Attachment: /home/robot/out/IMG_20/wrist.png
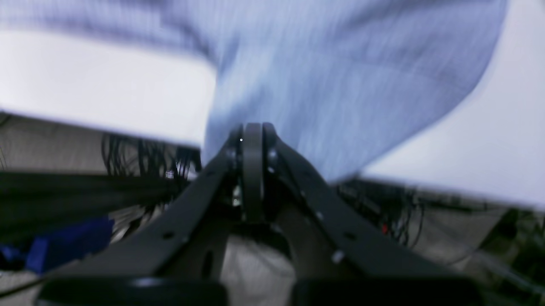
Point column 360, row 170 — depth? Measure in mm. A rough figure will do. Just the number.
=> 191
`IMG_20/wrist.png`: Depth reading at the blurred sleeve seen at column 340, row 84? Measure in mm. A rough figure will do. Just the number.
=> 194
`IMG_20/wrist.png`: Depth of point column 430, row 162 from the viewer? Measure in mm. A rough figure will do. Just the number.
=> 203
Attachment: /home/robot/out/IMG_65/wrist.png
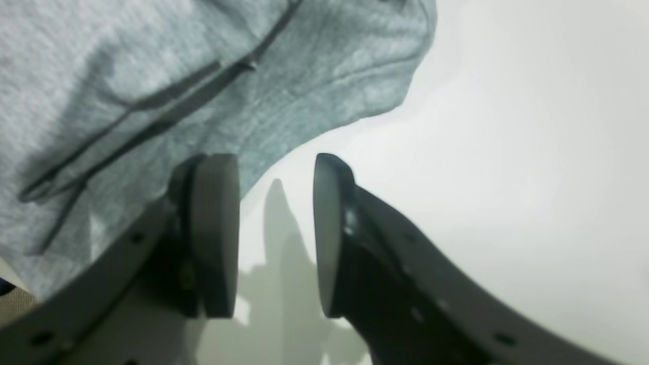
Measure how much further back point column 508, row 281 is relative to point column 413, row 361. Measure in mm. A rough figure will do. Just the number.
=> 112
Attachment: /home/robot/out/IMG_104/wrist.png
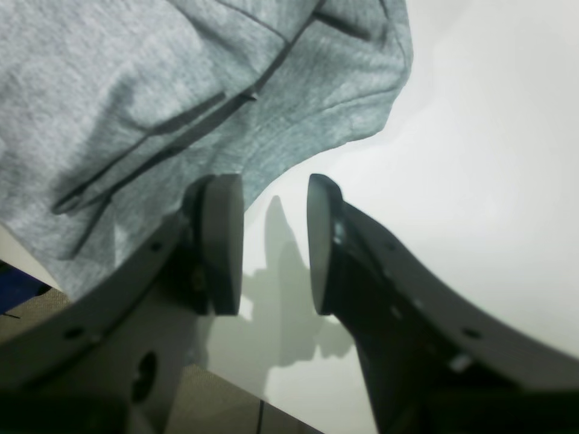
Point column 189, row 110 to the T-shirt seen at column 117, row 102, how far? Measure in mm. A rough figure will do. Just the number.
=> 21
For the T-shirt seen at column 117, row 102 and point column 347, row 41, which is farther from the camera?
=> point column 347, row 41
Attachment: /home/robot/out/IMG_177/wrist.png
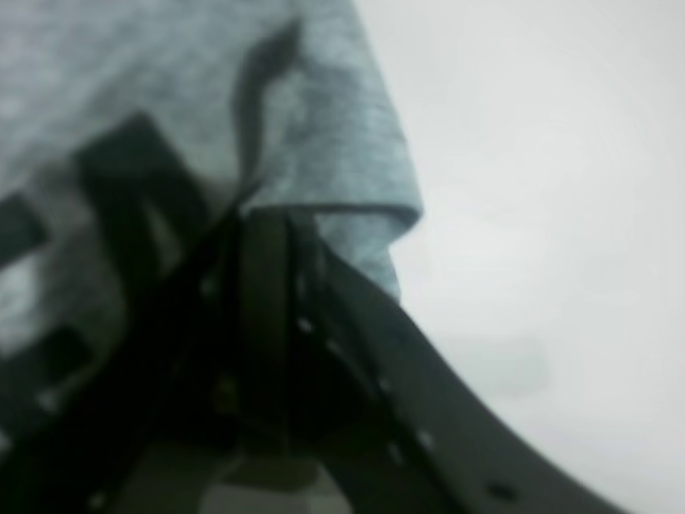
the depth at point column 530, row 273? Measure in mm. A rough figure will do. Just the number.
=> 115
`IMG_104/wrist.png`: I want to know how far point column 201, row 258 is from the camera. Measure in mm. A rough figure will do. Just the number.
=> 86
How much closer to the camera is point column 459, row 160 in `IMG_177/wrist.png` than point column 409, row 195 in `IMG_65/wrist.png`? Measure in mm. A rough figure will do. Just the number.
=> 53
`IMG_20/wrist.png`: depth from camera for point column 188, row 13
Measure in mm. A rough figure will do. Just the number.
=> 181
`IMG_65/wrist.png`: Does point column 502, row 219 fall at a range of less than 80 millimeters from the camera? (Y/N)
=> N
